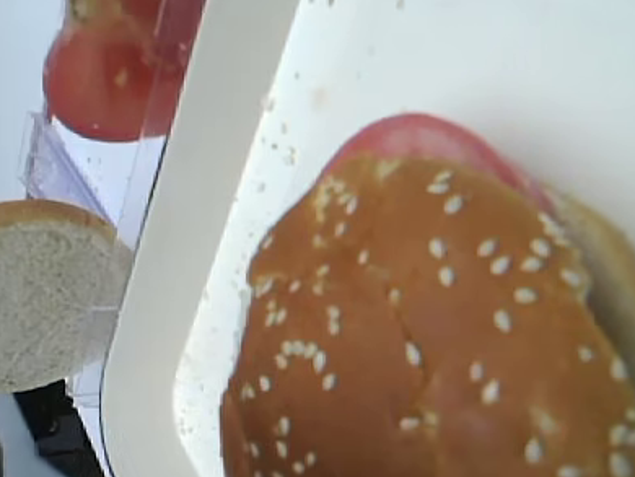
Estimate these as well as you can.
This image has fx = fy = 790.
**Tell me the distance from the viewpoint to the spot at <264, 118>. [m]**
0.240 metres

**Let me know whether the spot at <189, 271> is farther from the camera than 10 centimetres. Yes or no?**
yes

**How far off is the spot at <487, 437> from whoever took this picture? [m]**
0.096 metres

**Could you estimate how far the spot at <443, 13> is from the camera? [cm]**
18.2 centimetres

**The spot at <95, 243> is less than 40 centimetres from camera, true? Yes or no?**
yes

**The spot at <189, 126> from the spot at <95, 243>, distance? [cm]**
6.8 centimetres

